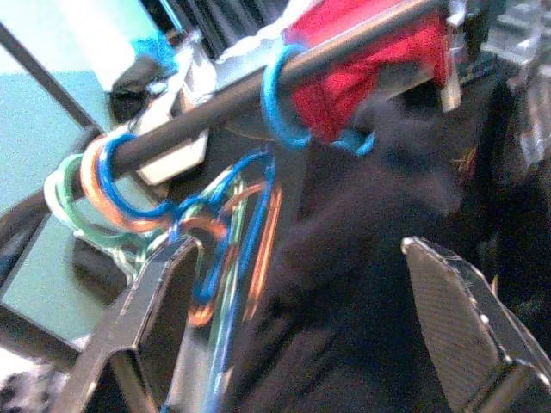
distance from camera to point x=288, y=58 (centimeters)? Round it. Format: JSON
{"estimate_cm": 18}

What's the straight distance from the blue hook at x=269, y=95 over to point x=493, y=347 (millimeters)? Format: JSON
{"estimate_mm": 141}

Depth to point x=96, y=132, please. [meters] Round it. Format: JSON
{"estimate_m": 0.46}

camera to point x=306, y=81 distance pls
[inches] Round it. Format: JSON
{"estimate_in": 7}

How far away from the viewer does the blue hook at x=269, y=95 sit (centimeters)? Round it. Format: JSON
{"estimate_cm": 17}

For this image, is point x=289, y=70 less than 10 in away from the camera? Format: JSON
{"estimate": true}

